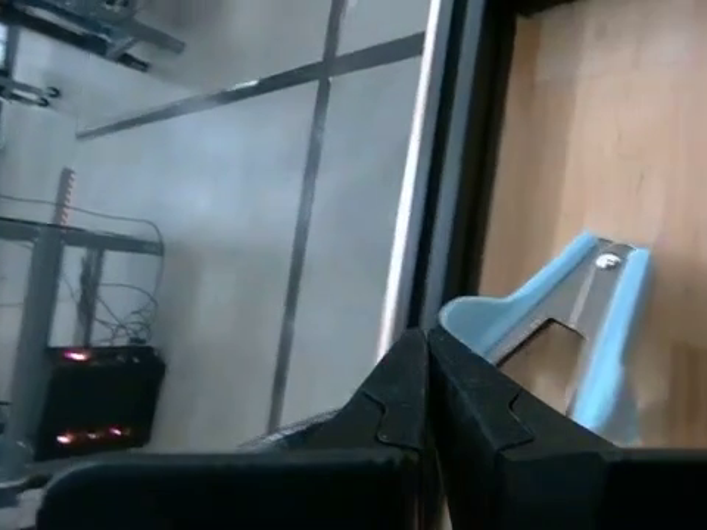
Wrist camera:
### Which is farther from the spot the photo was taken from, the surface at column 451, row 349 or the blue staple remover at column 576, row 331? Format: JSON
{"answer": "blue staple remover at column 576, row 331"}

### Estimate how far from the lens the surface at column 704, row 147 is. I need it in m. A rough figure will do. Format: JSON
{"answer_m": 0.1}

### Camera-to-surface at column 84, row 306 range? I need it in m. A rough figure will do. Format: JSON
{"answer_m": 2.6}

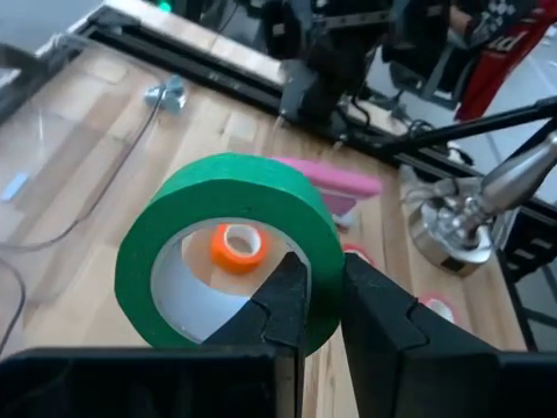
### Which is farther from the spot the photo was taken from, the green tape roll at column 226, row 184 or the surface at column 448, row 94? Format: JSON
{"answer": "surface at column 448, row 94"}

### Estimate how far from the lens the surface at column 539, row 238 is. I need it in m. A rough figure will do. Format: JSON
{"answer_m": 0.8}

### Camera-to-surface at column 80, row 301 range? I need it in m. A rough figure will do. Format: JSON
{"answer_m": 0.3}

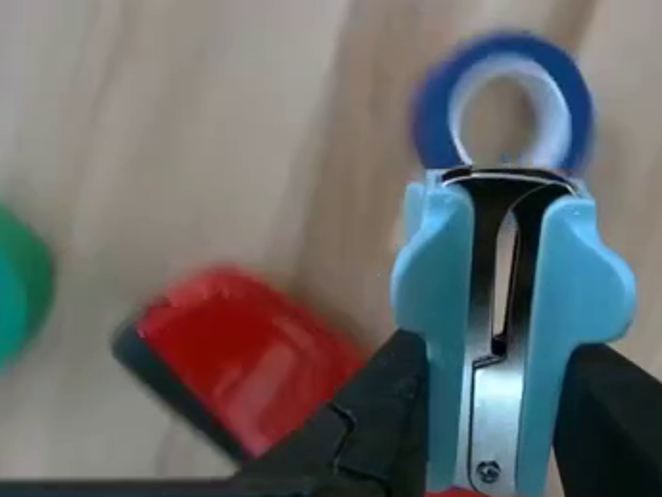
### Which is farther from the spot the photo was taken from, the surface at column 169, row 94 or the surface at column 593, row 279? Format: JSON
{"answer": "surface at column 169, row 94"}

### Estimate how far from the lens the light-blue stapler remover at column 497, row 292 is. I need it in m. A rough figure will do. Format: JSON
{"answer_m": 0.1}

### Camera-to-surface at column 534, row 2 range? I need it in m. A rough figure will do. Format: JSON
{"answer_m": 0.2}

